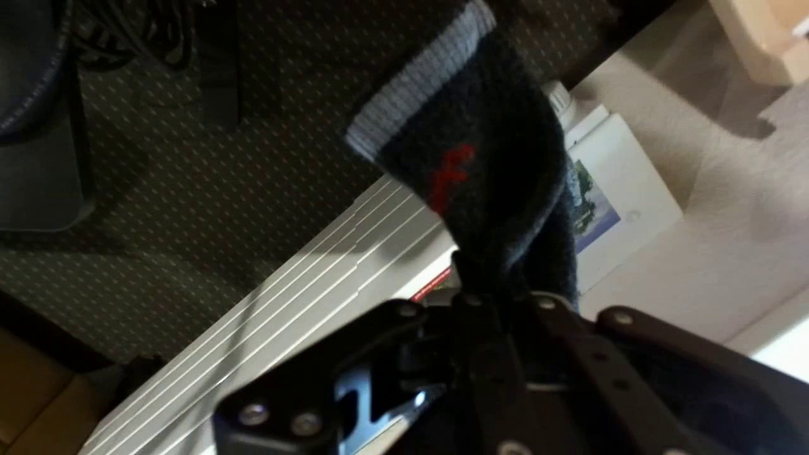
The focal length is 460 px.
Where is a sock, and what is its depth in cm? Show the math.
Location: (456, 127)
Opposite edges: (407, 63), (573, 249)
Span in the image = √((573 - 407)² + (249 - 63)²) = 249 px
Physical span ≈ 8.4 cm
Depth = focal length · physical span / span in the image = 460 · 8.4 / 249 = 15.5 cm
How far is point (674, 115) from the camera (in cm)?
60.1
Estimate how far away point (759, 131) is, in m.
0.465
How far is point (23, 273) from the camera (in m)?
1.059
